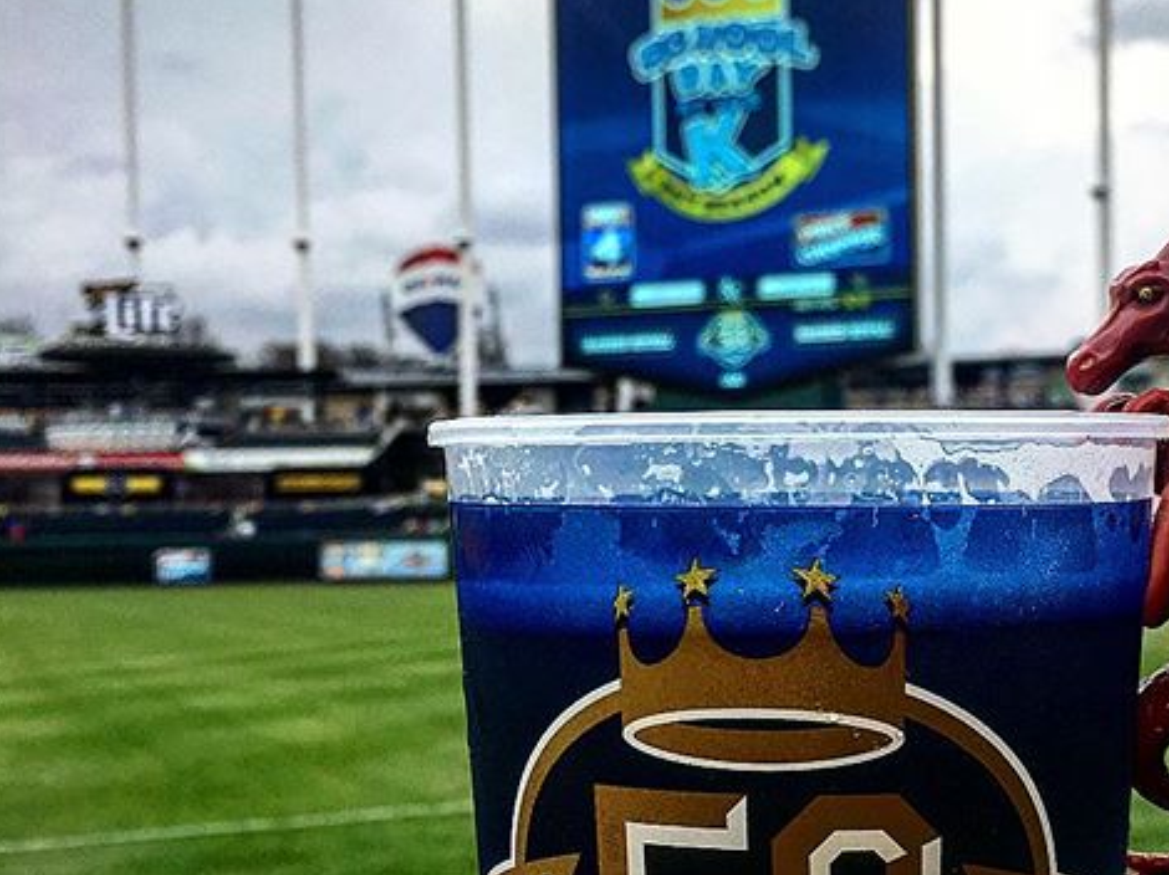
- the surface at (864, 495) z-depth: 347 mm
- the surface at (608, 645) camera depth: 354 mm
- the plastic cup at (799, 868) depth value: 349 mm
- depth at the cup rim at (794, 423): 349 mm
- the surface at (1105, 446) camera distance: 365 mm
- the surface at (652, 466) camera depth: 352 mm
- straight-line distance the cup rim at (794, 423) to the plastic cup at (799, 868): 55 mm
